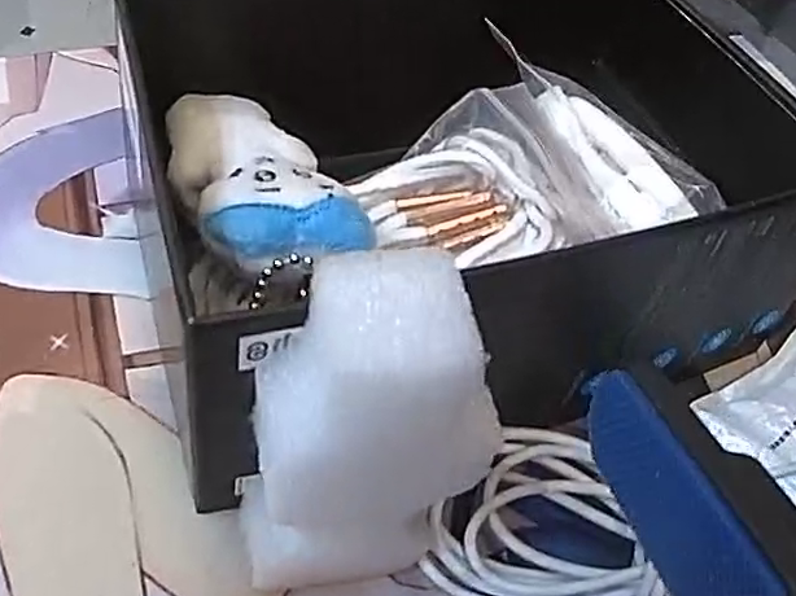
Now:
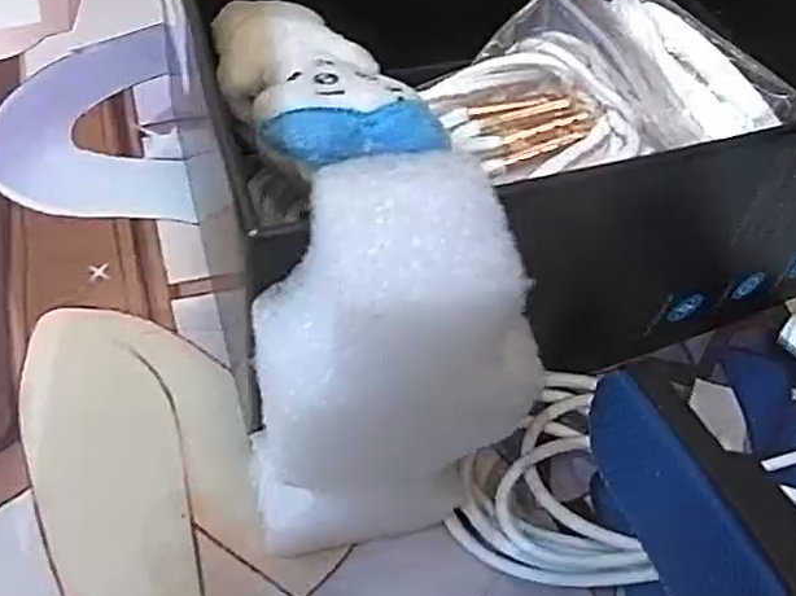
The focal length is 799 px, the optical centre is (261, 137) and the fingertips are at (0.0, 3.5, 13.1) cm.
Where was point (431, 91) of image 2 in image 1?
[362, 185]
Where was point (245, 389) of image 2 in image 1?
[188, 453]
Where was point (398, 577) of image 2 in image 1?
out of view
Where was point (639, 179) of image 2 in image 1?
[548, 270]
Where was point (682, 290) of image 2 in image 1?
[592, 368]
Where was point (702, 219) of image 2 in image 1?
[608, 305]
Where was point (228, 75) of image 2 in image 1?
[179, 167]
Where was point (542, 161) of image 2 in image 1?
[461, 251]
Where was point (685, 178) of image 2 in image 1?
[591, 268]
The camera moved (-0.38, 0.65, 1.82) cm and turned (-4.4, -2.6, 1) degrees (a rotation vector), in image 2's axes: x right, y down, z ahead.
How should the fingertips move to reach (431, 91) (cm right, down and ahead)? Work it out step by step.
In image 1: (362, 185)
Lens distortion: small
Without the rotation = (362, 185) rotated by (4.4, 2.6, -1) degrees = (399, 122)
Shift in x = 399 - 431 = -32 px
Pixels from centre = 399 - 261 = 138 px
Depth = (focal length * move right - pixels from centre * move ahead) / shift = (799 * (-0.38) - 138 * 1.82) / (-32) = (-303.62 - 251.16) / (-32) = -554.78 / (-32) = 17.3 cm
Right of the camera = (x - centre x) * depth / focal length = (431 - 261) * 17.3 / 799 = 3.7 cm
Down from the camera = (y - centre y) * depth / focal length = (91 - 137) * 17.3 / 799 = -1.0 cm
From the fingertips = (right, down, depth) - fingertips = (3.7, -1.0, 17.3) - (0.0, 3.5, 13.1) = (3.7, -4.5, 4.2) cm
Would the fingertips close on that exact spot? no
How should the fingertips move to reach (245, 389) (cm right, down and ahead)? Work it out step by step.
In image 1: (188, 453)
Lens distortion: too large to triangulate
Depth ~ 14.7 cm
Right of the camera ~ -0.3 cm
Down from the camera ~ 4.8 cm
From the fingertips = (right, down, depth) - fingertips = (-0.3, 4.8, 14.7) - (0.0, 3.5, 13.1) = (-0.3, 1.3, 1.6) cm
Would the fingertips close on that exact spot? maybe
